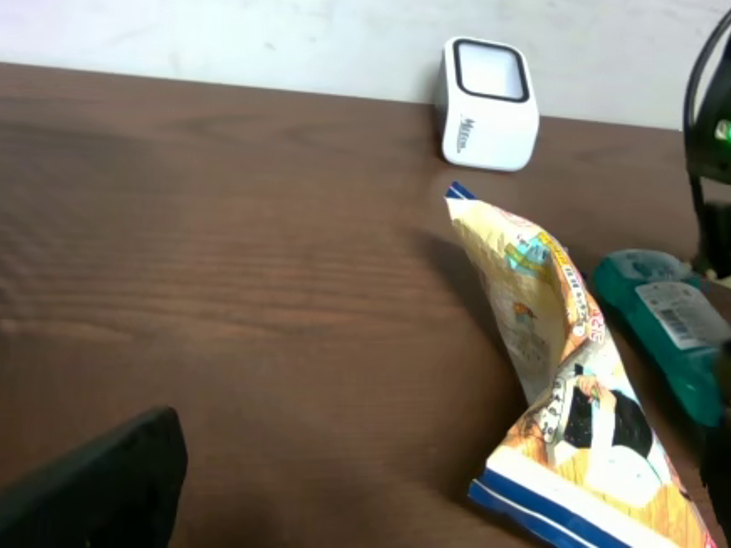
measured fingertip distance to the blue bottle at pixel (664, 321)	282 mm.
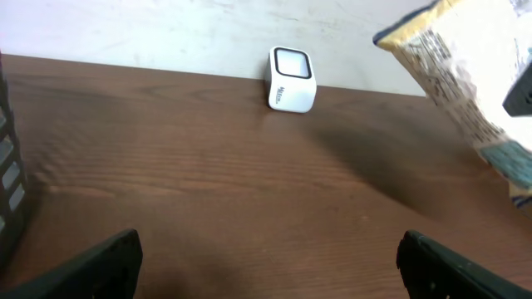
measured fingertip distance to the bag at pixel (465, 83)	229 mm.
